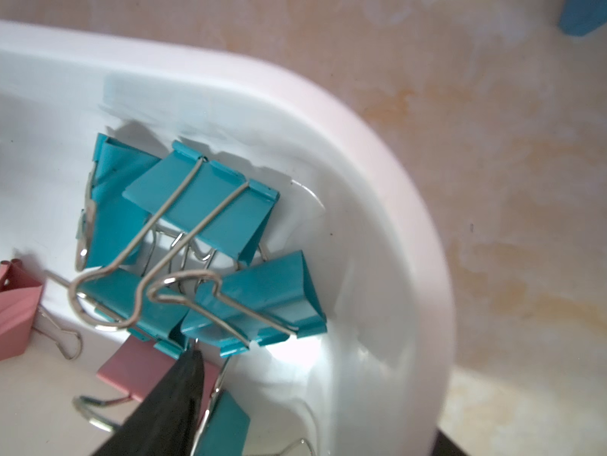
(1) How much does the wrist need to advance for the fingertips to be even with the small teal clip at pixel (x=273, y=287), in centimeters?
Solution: 2 cm
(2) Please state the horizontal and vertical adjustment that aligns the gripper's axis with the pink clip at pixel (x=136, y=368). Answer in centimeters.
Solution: 6 cm to the left and 2 cm down
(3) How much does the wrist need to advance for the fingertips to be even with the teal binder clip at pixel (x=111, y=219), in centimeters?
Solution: 4 cm
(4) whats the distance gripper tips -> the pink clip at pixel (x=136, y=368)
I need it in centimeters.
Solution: 7 cm
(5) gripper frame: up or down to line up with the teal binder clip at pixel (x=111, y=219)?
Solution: up
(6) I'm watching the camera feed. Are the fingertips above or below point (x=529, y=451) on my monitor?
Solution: above
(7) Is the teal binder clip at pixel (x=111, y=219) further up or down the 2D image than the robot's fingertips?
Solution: up
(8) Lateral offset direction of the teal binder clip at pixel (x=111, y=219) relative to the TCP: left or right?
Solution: left
